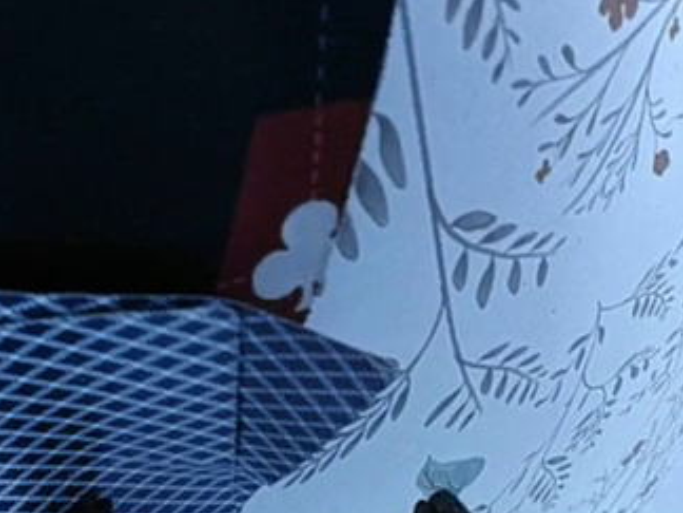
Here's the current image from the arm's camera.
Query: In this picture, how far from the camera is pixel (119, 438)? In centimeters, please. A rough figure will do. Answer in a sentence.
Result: The z-distance from the camera to pixel (119, 438) is 8 centimeters.
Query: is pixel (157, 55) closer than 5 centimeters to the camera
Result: No
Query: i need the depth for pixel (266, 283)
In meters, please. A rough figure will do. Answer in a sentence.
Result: Pixel (266, 283) appears at a camera distance of 0.09 meters.
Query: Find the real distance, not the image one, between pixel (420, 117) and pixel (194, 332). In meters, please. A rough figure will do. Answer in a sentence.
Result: The real-world distance between pixel (420, 117) and pixel (194, 332) is approximately 0.04 meters.
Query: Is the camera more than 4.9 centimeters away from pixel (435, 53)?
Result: Yes
